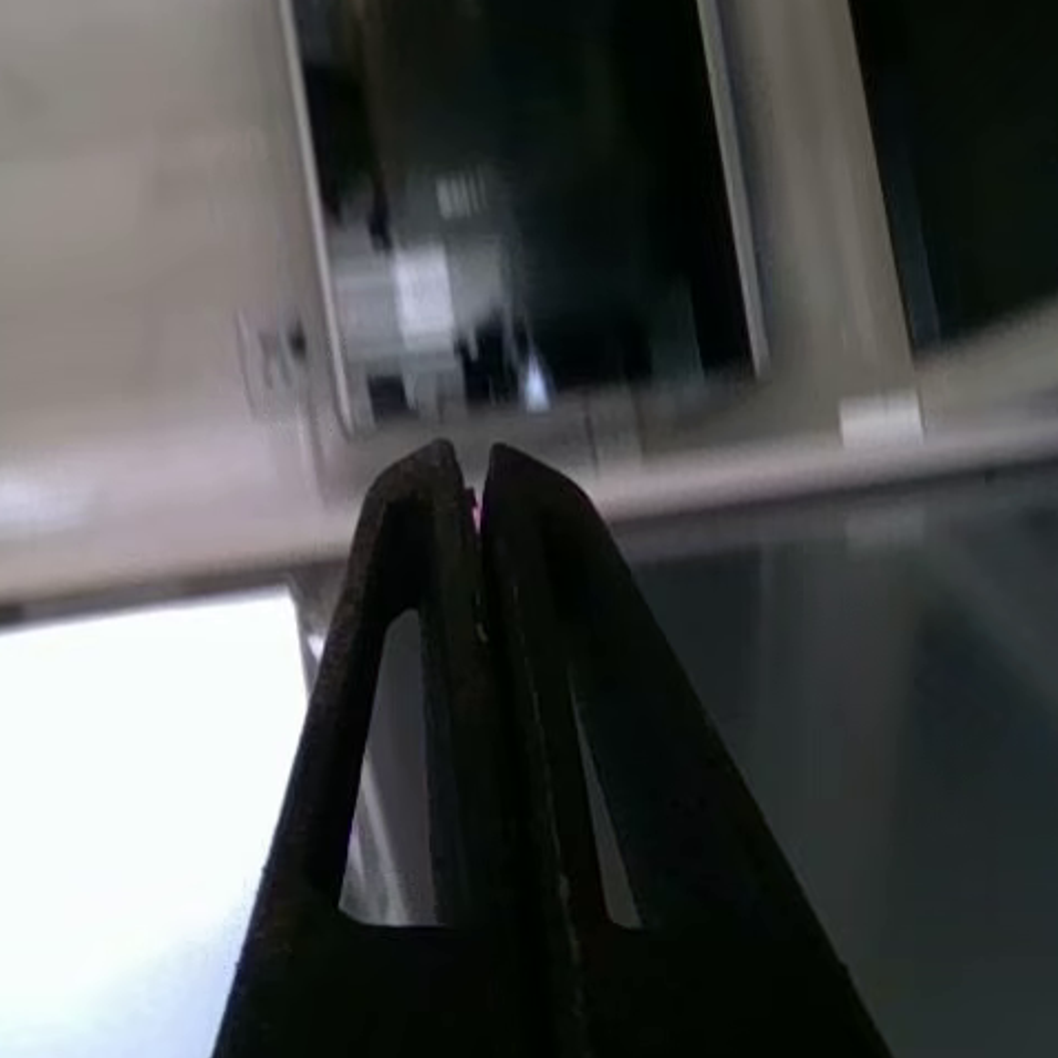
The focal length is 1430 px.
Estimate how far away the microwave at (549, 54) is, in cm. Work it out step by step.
Physical span ≈ 26.8 cm
Edge pixels: (295, 91), (718, 31)
Apparent span = √((718 − 295)² + (91 − 31)²) = 427 px
Depth = focal length × physical span / apparent span = 1430 × 26.8 / 427 = 89.8 cm
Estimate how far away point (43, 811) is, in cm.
62.3
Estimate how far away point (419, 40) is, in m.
0.88
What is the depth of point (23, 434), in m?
1.33
